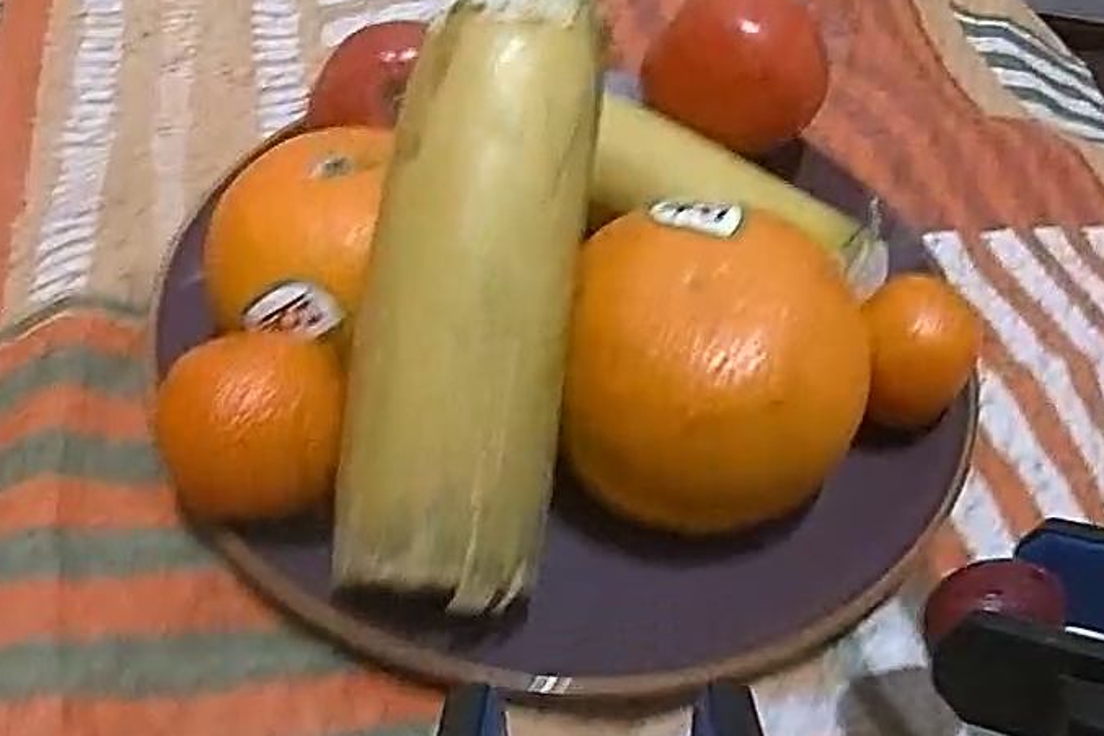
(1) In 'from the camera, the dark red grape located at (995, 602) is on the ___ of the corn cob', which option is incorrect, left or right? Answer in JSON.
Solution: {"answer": "left"}
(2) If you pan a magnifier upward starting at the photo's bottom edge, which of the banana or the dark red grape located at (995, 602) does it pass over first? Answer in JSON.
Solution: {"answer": "the dark red grape"}
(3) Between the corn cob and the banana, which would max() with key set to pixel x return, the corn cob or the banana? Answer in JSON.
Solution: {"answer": "the banana"}
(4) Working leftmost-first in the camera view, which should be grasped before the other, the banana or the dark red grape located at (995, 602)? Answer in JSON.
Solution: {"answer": "the banana"}
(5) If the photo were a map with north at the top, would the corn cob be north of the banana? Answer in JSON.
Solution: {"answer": "no"}
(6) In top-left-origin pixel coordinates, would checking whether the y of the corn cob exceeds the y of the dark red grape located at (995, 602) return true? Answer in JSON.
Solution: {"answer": "no"}
